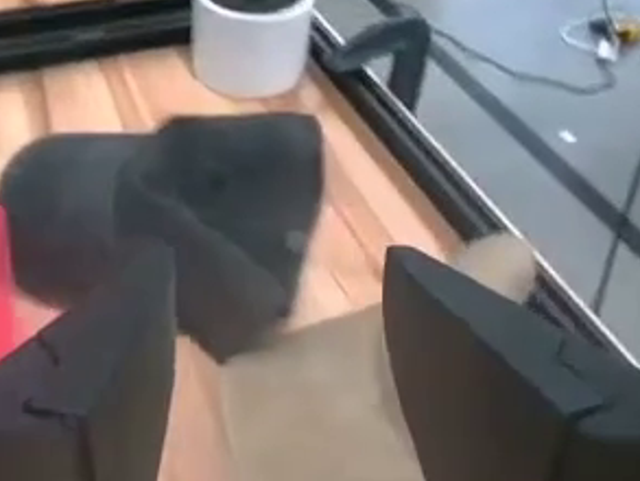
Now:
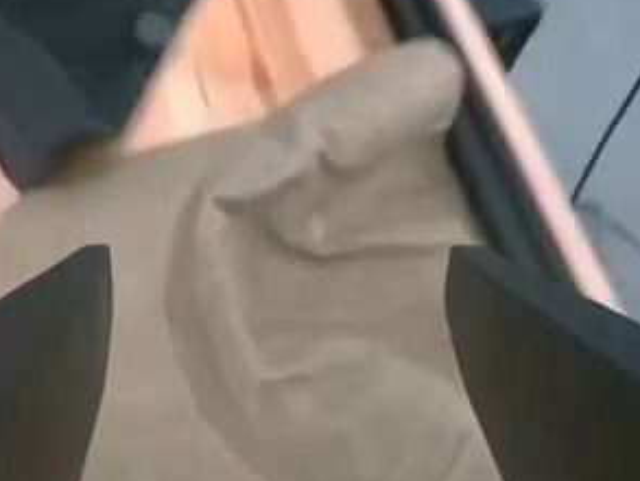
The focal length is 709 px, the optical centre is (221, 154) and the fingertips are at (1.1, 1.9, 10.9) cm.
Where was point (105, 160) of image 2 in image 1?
[281, 334]
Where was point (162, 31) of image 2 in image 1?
[302, 243]
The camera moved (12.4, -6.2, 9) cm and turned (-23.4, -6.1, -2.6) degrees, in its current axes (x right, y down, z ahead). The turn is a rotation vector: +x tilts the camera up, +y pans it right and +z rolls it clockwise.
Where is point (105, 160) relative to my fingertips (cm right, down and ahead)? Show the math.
Same point in image 1: (281, 334)
Lens distortion: small
Corrected for the turn = (281, 334) rotated by (23.4, 6.1, 2.6) degrees = (356, 44)
Parallax in x = 356 - 105 = 251 px
Pixels from centre = 356 - 221 = 135 px
Depth = (focal length × move right - pixels from centre × move ahead) / parallax = (709 × 12.4 - 135 × 9) / 251 = (8791.6 - 1215) / 251 = 7576.6 / 251 = 30.2 cm
Right of the camera = (x - centre x) × depth / focal length = (105 - 221) × 30.2 / 709 = -4.9 cm
Down from the camera = (y - centre y) × depth / focal length = (160 - 154) × 30.2 / 709 = 0.3 cm
Offset = (right, down, depth) - fingertips = (-4.9, 0.3, 30.2) - (1.1, 1.9, 10.9) = (-6.0, -1.6, 19.3) cm
Between the fingers? no
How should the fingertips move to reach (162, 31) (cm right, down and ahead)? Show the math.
Same point in image 1: (302, 243)
Lens distortion: small
Corrected for the turn = (302, 243) rotated by (23.4, 6.1, 2.6) degrees = (387, -48)
Parallax in x = 387 - 162 = 225 px
Pixels from centre = 387 - 221 = 166 px
Depth = (focal length × move right - pixels from centre × move ahead) / parallax = (709 × 12.4 - 166 × 9) / 225 = (8791.6 - 1494) / 225 = 7297.6 / 225 = 32.4 cm
Right of the camera = (x - centre x) × depth / focal length = (162 - 221) × 32.4 / 709 = -2.7 cm
Down from the camera = (y - centre y) × depth / focal length = (31 - 154) × 32.4 / 709 = -5.6 cm
Offset = (right, down, depth) - fingertips = (-2.7, -5.6, 32.4) - (1.1, 1.9, 10.9) = (-3.8, -7.5, 21.5) cm
Between the fingers? no
